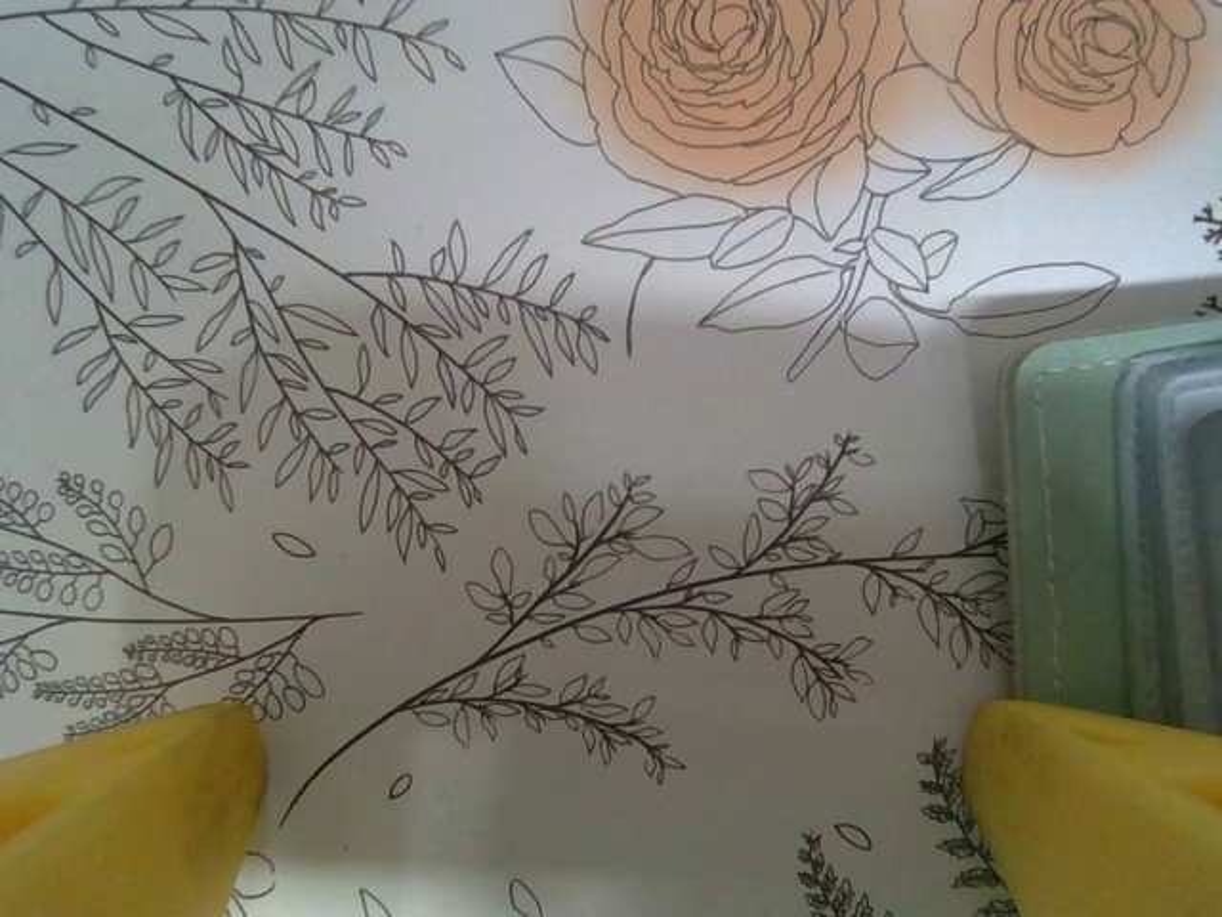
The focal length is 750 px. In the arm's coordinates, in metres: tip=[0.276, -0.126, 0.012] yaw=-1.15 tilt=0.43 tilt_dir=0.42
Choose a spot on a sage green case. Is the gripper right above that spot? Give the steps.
Sage green case: at (1075, 658)
Where the gripper would land: (631, 731)
Offset right in the picture: about 0.053 m
Offset up in the picture: about 0.010 m
Picture right, in the arm's axes = (cos(yaw), sin(yaw)) = (cos(-1.15), sin(-1.15)) = (0.408, -0.913)
Picture up, in the arm's axes = (-sin(yaw), cos(yaw)) = (0.913, 0.408)
Move = offset right * picture right + offset up * picture up = 0.053 * (0.408, -0.913) + 0.010 * (0.913, 0.408) = (0.031, -0.044) m
Target = tip + move = (0.276, -0.126) + (0.031, -0.044) = (0.307, -0.170) m
Length of the move = sqrt(0.031^2 + (-0.044)^2) = 0.054 m
Lined up (within 0.02 m)? 0.054 >= 0.02, so no
